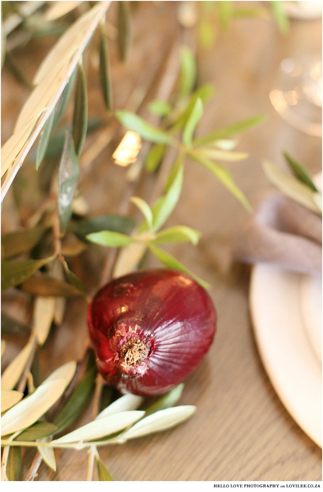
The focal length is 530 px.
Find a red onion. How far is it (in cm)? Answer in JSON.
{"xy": [150, 330], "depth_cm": 28.8}
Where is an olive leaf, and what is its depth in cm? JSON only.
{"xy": [67, 180], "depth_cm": 31.9}
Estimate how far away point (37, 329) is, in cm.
34.8
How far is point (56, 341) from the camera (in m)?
0.359
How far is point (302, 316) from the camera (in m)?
0.353
